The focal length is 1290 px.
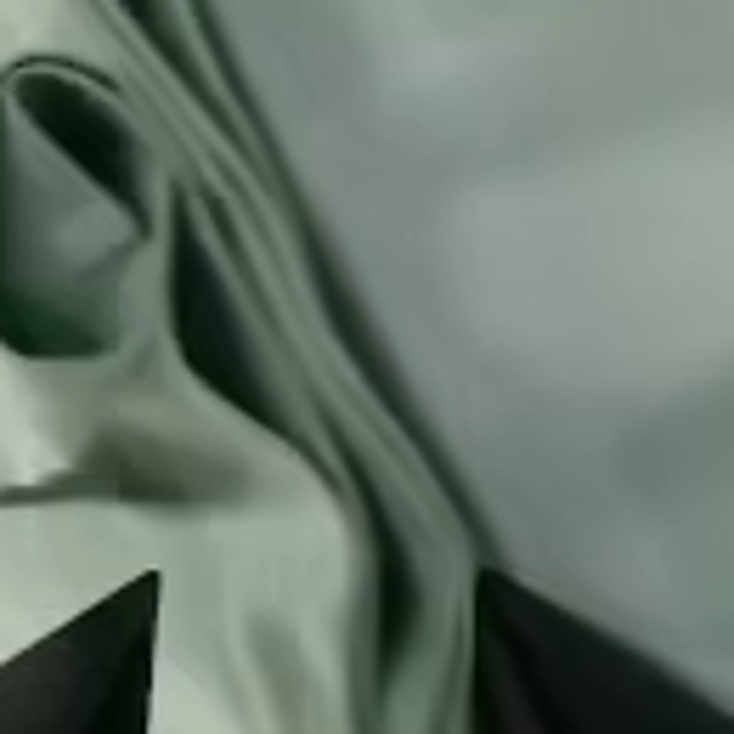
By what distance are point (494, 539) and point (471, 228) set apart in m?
0.046

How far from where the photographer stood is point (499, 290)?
15.5 cm

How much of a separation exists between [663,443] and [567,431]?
0.014 metres

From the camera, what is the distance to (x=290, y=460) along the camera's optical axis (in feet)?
0.611

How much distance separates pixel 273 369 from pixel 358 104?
0.138 ft

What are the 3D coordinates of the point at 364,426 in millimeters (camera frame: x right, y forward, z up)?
(0, 180, -8)

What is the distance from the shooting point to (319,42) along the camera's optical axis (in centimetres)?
16.0

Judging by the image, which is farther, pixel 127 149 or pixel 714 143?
pixel 127 149

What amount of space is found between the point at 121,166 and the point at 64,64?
0.017 m

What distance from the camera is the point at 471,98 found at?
145 mm

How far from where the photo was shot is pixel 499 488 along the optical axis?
170mm

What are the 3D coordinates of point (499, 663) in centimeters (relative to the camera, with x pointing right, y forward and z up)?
(1.8, 17.8, -4.1)

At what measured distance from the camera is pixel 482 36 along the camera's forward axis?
0.140 meters

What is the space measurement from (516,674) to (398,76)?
0.260 feet

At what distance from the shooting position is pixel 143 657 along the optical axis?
0.582 ft

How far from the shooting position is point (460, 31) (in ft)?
0.465

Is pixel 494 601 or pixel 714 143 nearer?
pixel 714 143

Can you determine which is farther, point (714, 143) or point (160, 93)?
point (160, 93)

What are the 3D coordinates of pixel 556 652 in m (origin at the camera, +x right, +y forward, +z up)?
(0.024, 0.164, -0.036)

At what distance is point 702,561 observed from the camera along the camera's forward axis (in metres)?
0.149

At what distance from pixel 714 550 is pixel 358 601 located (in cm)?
5.8
